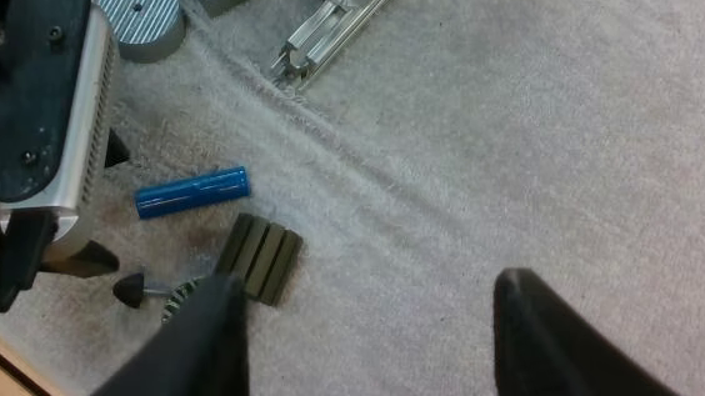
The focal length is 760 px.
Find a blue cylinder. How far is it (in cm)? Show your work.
Pixel: (183, 195)
Edge pixels: (137, 205), (246, 180)
Size in the image = sqrt((246 - 137)^2 + (205 - 180)^2) = 112 px
True size ≈ 6.4 cm
Depth = focal length * true size / size in the image = 760 * 6.4 / 112 = 43.4 cm
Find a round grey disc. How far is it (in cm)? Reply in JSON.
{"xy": [140, 5], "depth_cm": 46.7}
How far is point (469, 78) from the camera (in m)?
0.495
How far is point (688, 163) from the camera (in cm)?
48.3
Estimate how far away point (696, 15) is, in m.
0.519
